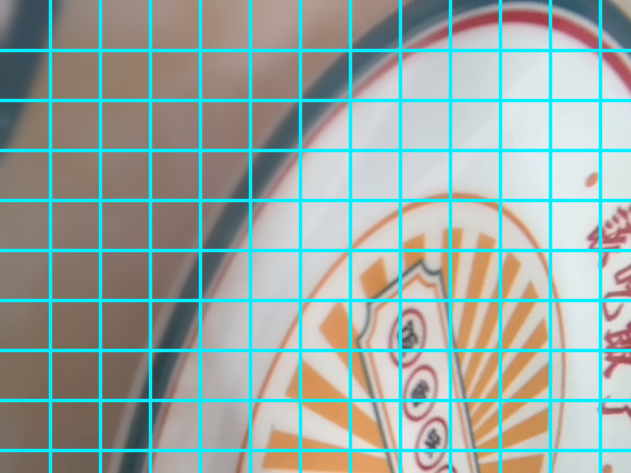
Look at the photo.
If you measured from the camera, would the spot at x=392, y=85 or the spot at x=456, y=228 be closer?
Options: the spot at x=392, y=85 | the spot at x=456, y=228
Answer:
the spot at x=392, y=85
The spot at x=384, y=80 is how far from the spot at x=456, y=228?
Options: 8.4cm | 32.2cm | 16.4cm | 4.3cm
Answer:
4.3cm
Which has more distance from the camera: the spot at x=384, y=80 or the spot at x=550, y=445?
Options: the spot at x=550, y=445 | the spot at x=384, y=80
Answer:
the spot at x=550, y=445
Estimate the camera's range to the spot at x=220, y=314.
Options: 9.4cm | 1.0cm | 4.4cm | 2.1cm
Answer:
9.4cm
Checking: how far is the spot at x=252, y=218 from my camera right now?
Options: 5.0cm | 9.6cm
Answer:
9.6cm
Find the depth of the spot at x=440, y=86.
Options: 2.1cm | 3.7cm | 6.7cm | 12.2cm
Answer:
12.2cm
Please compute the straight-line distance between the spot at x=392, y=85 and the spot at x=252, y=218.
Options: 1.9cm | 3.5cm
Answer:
3.5cm
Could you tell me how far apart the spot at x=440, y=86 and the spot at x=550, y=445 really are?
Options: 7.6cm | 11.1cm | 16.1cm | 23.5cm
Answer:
11.1cm
